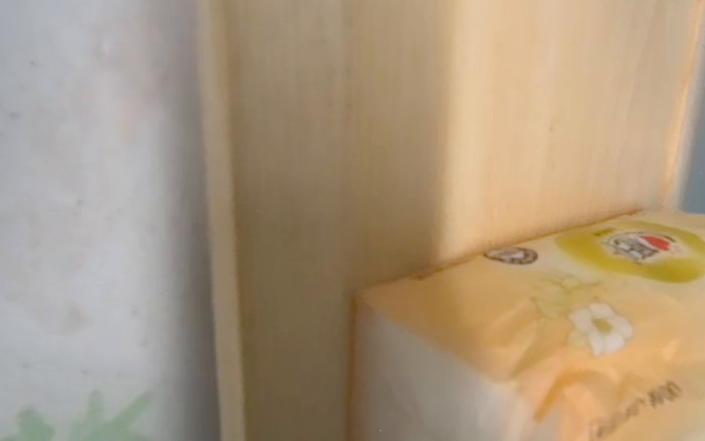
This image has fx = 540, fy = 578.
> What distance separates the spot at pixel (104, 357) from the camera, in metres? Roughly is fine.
Maybe 0.10 metres.
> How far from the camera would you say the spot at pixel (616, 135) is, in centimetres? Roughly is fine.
Maybe 15 centimetres.
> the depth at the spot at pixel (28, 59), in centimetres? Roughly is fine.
It's roughly 8 centimetres from the lens.
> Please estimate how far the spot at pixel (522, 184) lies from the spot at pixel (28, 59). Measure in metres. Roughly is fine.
About 0.10 metres.
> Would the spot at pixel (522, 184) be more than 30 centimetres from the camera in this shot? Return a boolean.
false
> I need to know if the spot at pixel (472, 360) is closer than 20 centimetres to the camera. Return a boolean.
true
